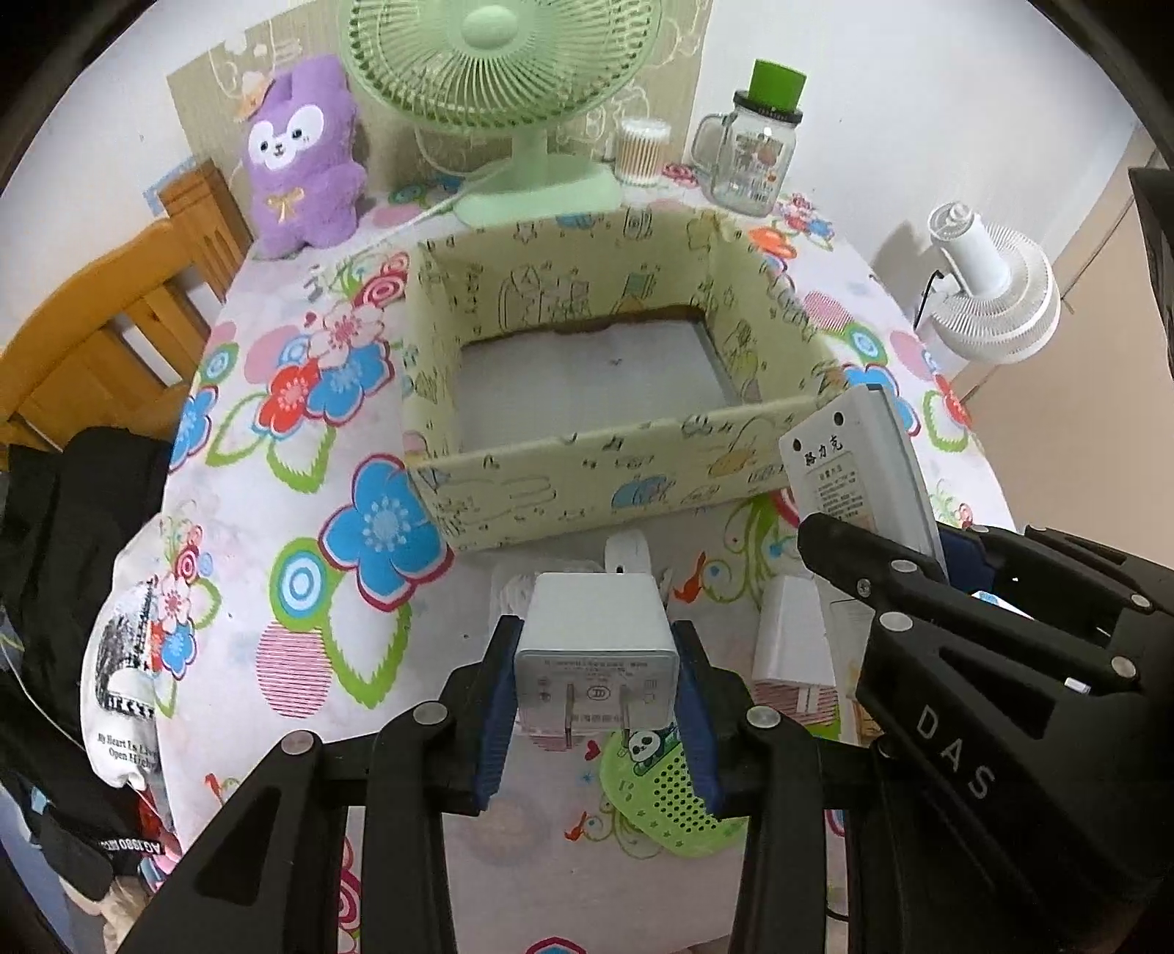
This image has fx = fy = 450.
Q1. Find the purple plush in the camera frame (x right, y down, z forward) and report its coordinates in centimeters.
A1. (-27.3, -31.8, 27.8)

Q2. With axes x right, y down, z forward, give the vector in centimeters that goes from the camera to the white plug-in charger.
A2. (0.1, 3.6, 10.1)

